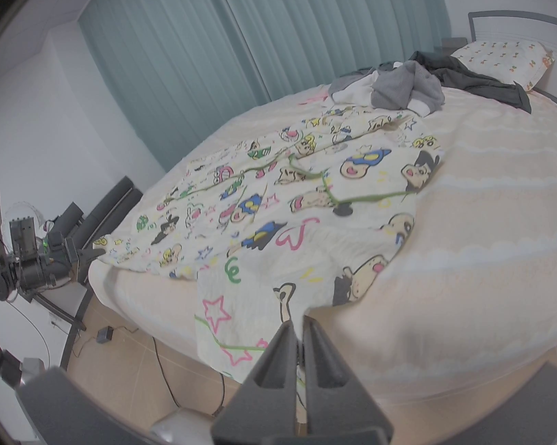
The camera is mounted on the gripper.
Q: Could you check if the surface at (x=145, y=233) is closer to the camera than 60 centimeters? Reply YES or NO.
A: YES
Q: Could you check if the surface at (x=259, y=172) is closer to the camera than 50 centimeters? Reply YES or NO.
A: YES
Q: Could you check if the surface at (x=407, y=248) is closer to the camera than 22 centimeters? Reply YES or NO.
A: YES
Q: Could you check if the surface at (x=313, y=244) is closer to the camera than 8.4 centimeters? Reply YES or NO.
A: NO
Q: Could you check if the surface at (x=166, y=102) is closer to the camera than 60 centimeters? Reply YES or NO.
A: NO
